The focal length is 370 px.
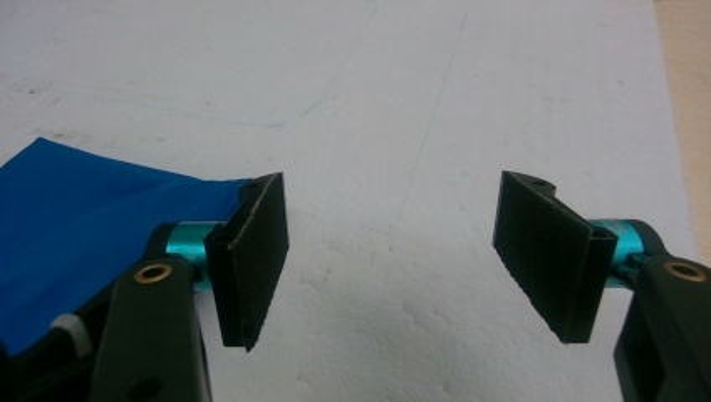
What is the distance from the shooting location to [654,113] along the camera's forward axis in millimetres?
195

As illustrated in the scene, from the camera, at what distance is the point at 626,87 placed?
8.22 inches

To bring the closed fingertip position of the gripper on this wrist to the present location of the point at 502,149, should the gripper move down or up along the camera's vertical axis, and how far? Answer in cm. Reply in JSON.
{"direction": "up", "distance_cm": 3.3}

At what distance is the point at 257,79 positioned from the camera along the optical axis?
0.835 ft

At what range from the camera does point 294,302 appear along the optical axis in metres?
0.154

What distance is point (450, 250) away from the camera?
160 millimetres

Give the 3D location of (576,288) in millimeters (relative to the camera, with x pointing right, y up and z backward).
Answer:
(45, -18, -74)

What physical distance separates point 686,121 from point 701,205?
0.056 m

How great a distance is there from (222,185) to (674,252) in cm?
20.4

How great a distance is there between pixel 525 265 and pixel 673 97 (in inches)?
7.36

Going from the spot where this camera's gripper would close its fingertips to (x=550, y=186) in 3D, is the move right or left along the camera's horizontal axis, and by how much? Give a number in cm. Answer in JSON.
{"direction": "right", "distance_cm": 4.1}

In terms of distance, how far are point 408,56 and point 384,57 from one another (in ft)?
0.053

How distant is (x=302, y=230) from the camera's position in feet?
0.575

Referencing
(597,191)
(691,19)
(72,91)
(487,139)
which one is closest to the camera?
(597,191)

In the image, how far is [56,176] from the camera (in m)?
0.209

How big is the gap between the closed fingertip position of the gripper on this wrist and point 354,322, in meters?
0.055

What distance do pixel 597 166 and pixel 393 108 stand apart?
0.112 meters

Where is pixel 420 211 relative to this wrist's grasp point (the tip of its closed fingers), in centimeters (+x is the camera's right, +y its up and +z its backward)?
(2.2, 0.1, -6.2)

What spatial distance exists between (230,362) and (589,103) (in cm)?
22.6

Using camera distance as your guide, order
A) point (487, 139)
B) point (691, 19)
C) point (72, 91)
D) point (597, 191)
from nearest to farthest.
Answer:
point (597, 191), point (487, 139), point (691, 19), point (72, 91)

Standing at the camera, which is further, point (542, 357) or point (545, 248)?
point (542, 357)

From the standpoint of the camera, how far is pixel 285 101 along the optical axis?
236 mm

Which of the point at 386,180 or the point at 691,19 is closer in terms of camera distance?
the point at 386,180

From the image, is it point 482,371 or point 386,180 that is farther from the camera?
point 386,180

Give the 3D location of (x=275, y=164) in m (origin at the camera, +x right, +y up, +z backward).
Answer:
(-0.044, 0.020, -0.203)

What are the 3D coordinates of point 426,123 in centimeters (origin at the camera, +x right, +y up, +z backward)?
(4.1, 4.4, -20.9)

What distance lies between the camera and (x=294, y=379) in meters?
0.136
